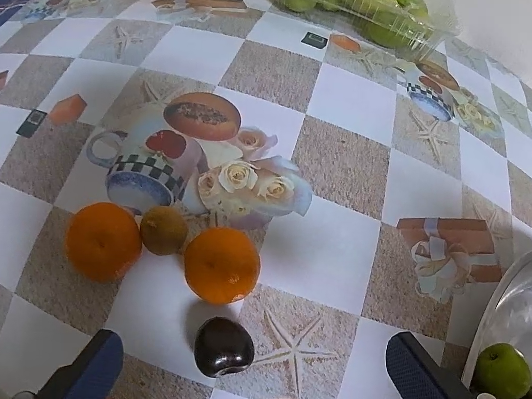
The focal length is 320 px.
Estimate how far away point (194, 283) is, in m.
0.143
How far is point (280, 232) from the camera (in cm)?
17.9
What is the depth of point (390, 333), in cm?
16.7
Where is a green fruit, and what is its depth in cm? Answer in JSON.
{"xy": [503, 373], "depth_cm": 13.4}
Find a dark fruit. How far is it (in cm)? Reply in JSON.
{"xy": [224, 348], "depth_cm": 13.7}
